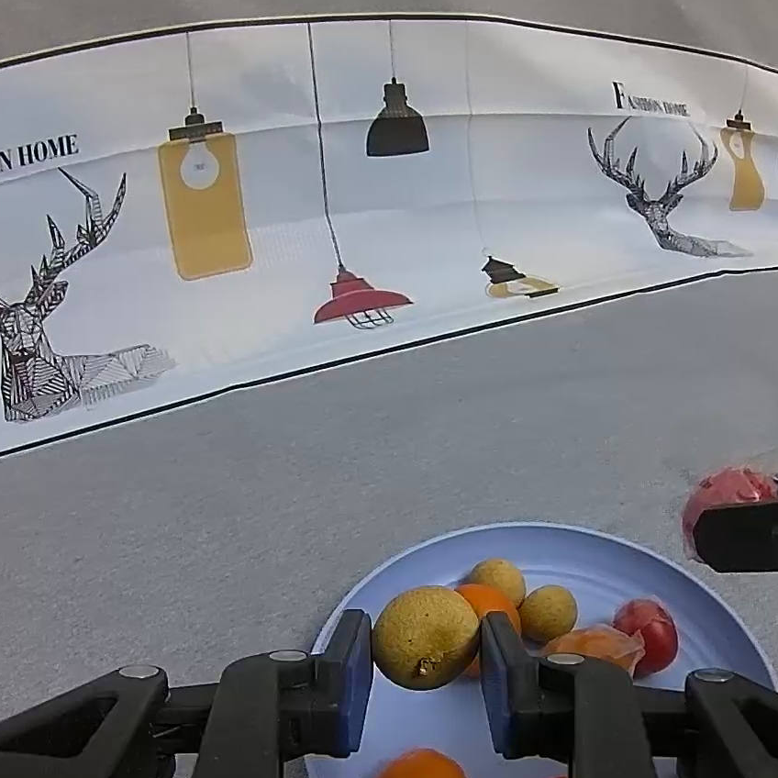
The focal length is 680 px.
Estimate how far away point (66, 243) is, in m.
0.437
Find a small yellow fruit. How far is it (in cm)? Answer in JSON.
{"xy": [493, 572], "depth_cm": 30.5}
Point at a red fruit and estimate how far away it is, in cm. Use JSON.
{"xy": [640, 617], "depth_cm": 27.8}
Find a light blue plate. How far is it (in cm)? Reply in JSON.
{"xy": [599, 568], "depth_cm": 32.2}
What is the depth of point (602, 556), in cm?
32.2
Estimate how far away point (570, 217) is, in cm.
63.4
